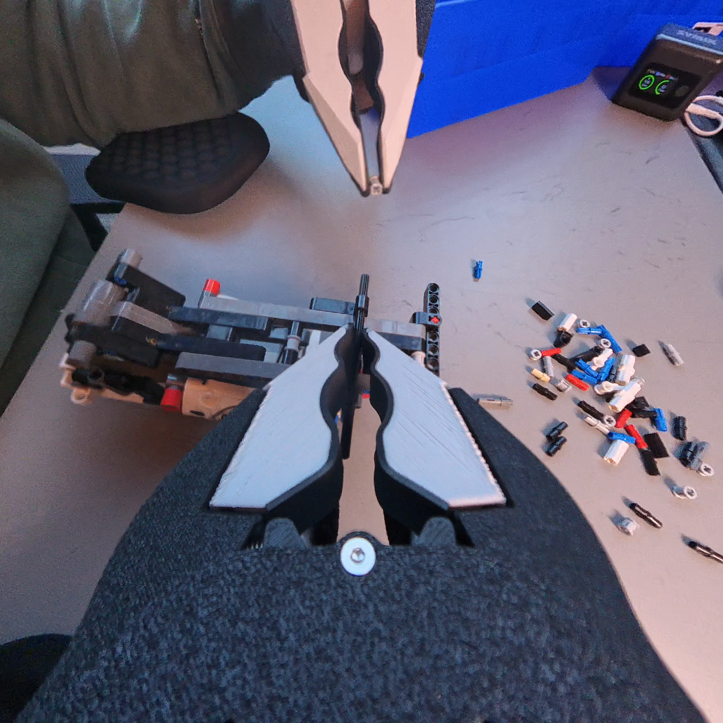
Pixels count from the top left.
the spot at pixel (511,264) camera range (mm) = 264
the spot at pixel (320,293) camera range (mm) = 247
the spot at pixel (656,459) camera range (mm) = 199
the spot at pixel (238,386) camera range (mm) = 146
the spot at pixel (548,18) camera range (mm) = 283
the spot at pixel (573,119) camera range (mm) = 353
